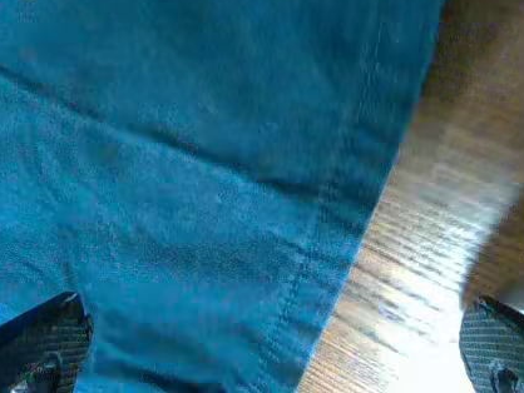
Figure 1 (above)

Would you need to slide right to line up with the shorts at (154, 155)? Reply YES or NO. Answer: NO
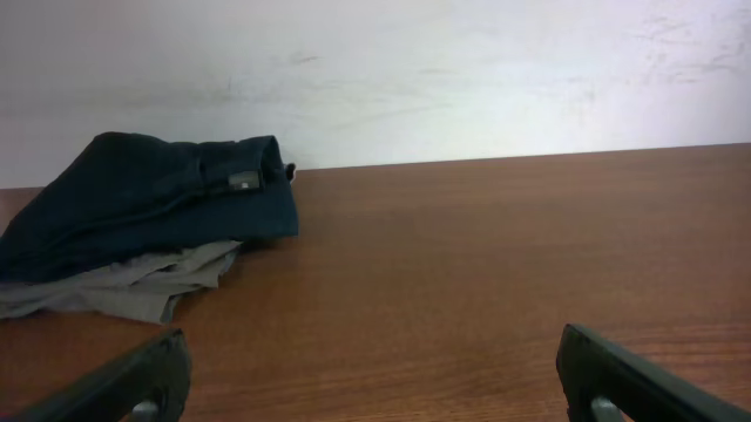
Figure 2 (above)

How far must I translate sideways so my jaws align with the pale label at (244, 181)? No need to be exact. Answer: left 5in
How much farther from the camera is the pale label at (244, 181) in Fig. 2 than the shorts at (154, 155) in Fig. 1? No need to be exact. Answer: 10in
